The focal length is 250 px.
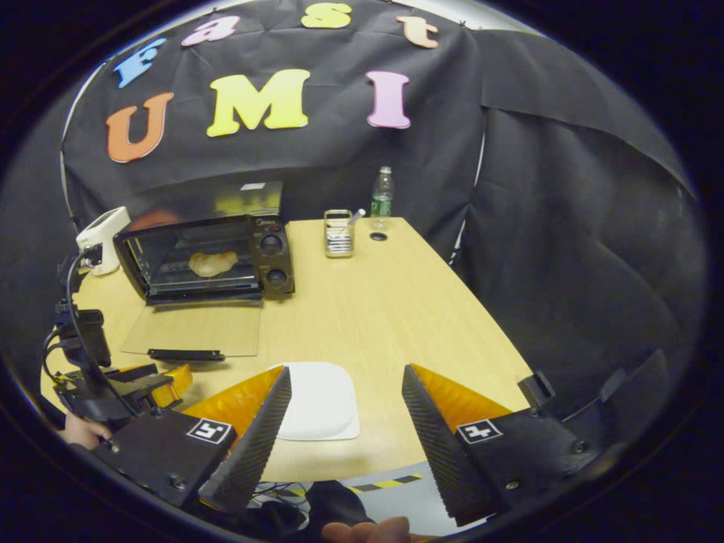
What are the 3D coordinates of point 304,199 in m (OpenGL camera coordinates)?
(-0.209, 0.304, -0.843)

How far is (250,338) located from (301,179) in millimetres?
674

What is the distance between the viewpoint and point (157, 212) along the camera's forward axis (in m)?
0.348

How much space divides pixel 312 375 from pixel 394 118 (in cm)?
94.7

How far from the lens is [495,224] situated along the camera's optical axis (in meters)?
0.920

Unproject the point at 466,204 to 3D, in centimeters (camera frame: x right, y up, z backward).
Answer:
(50.0, 36.3, -103.8)

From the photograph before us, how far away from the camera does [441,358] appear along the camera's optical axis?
0.345 meters

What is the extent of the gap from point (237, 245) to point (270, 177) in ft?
1.293

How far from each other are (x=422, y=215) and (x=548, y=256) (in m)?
0.574

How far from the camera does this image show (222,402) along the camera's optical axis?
84mm

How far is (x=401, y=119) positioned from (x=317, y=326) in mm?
868

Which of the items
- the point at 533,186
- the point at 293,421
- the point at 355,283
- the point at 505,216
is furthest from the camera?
the point at 505,216

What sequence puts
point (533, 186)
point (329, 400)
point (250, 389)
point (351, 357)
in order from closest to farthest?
point (250, 389) < point (329, 400) < point (351, 357) < point (533, 186)

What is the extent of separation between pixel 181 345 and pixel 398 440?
0.373 meters

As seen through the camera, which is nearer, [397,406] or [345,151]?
[397,406]

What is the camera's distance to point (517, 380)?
29.5 cm

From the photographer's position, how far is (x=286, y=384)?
0.127 metres

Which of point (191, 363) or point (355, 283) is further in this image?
point (355, 283)

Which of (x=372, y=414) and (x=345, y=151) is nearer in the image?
(x=372, y=414)

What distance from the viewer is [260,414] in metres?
0.083

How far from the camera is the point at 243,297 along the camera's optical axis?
1.333ft

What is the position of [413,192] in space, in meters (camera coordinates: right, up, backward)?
(0.218, 0.370, -0.944)

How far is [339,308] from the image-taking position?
0.434m
